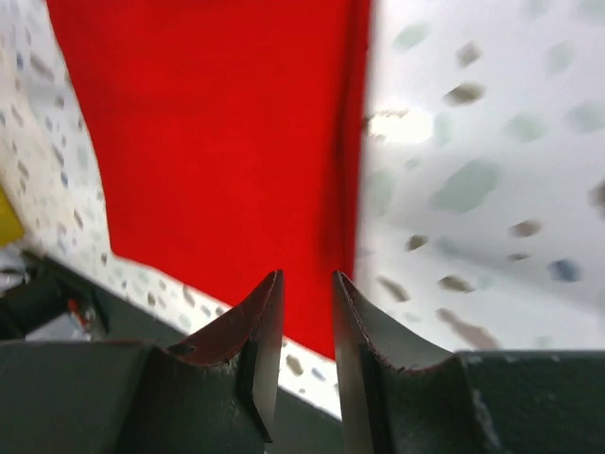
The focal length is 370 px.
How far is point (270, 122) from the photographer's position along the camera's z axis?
17.2cm

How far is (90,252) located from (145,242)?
0.515 feet

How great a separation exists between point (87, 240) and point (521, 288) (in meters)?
0.402

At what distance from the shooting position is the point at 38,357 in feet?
0.108

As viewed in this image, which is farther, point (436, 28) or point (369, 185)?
point (369, 185)

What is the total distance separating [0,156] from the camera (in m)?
0.423

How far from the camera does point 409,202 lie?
0.158 metres

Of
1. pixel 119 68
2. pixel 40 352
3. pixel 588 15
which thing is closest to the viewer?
pixel 40 352

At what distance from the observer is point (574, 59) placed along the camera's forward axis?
0.348 feet

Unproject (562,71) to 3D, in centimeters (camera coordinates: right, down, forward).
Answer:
(7.5, -4.8, 10.9)

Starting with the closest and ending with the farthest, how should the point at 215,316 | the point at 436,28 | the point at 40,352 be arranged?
the point at 40,352 → the point at 436,28 → the point at 215,316

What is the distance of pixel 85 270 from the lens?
439 millimetres

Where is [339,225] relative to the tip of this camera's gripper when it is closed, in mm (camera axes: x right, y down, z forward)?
(16, -21, 29)

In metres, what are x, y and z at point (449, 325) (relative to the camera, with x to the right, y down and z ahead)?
(0.066, 0.044, 0.176)

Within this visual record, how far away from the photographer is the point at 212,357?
0.066m

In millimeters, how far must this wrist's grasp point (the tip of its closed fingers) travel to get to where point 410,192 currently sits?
56

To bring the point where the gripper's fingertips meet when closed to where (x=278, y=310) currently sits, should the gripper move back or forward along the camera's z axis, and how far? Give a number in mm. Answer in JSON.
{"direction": "back", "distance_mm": 29}

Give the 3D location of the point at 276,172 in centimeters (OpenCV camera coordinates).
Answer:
(-1.7, -3.0, 18.3)

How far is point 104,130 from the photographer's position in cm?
25.3

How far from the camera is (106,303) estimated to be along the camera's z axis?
0.446 meters

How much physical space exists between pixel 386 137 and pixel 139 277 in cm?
29.7

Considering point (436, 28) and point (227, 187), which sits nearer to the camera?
point (436, 28)

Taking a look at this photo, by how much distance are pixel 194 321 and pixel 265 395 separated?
0.257m

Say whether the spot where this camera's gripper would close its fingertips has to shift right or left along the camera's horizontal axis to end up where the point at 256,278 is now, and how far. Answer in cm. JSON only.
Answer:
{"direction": "left", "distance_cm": 3.2}

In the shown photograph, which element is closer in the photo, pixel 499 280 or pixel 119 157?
pixel 499 280

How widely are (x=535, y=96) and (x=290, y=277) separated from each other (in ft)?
0.471

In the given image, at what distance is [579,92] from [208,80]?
151 mm
